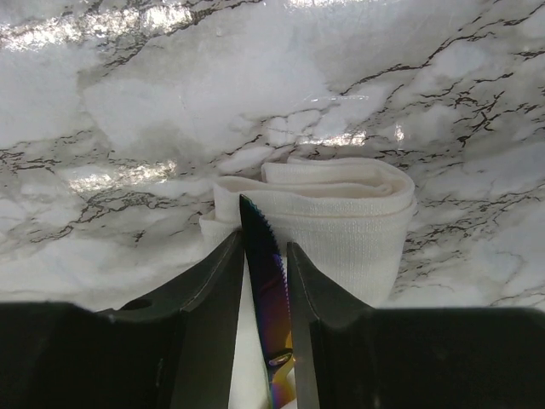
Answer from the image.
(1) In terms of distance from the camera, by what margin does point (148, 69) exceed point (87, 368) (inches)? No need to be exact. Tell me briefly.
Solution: Estimated 3 inches.
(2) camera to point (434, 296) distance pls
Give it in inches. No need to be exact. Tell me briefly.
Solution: Approximately 8 inches.
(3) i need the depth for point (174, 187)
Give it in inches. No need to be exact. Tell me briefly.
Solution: Around 6 inches.
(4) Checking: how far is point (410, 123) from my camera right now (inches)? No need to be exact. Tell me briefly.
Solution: 6 inches or so.
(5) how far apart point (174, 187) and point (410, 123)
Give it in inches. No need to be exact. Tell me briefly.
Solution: I'd say 4 inches.
